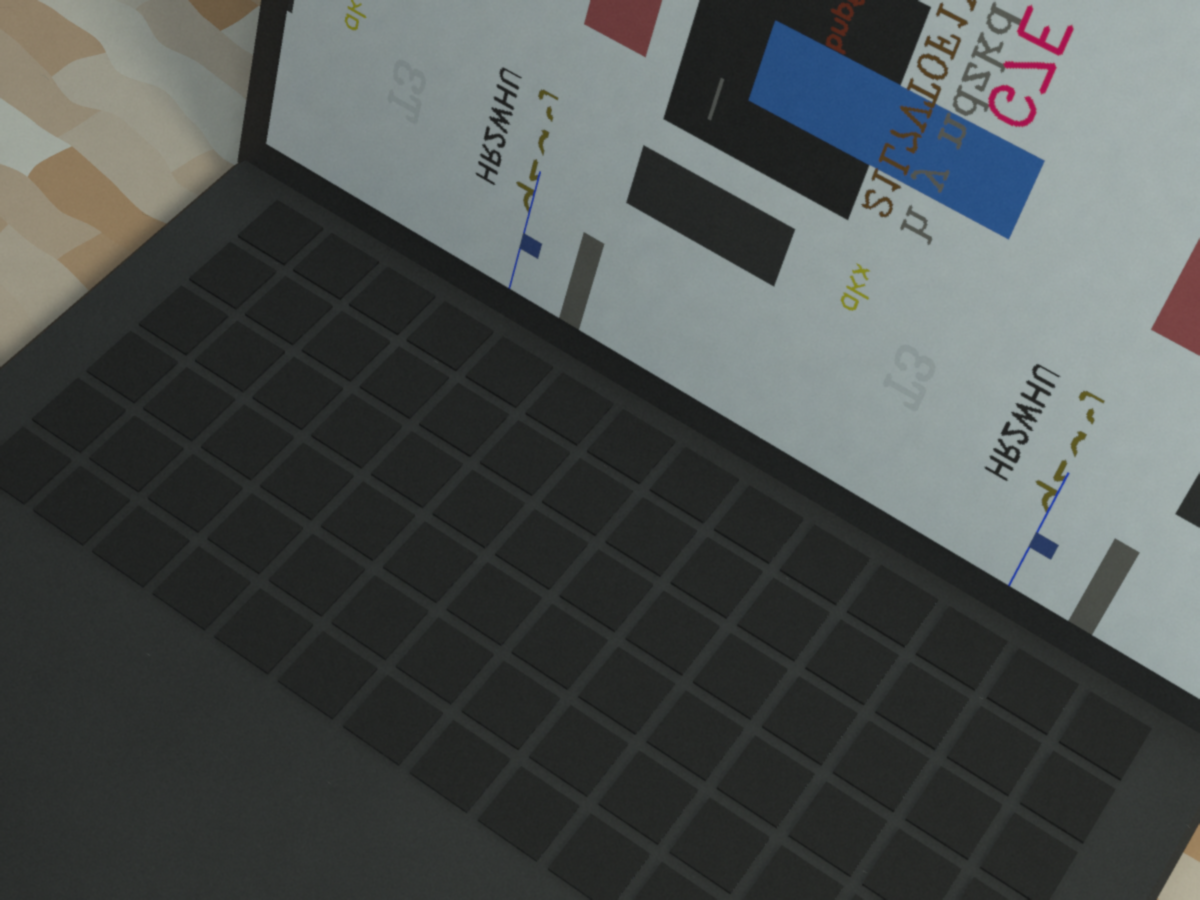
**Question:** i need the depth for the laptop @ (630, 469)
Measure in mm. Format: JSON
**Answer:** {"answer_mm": 480}

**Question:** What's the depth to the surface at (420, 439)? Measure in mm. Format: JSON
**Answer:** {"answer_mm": 481}

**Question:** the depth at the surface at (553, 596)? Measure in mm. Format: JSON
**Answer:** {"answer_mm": 459}

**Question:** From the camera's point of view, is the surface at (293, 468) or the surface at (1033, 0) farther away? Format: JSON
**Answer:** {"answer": "surface at (293, 468)"}

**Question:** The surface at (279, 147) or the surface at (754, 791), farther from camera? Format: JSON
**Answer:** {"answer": "surface at (279, 147)"}

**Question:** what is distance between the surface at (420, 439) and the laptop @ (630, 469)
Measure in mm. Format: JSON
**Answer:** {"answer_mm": 53}

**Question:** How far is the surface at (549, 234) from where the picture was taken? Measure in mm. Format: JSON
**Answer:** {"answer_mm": 485}

